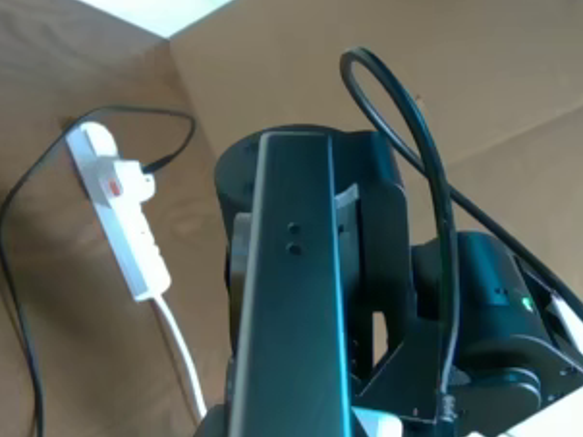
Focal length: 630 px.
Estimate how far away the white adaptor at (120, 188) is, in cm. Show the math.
True span ≈ 20.7 cm
Endpoints: (91, 123), (166, 289)
Span in the image = sqrt((166 - 91)^2 + (289 - 123)^2) = 182 px
Depth = focal length * true span / span in the image = 630 * 20.7 / 182 = 71.7 cm
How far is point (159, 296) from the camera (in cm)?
74.7
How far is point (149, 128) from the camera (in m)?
0.920
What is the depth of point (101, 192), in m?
0.691
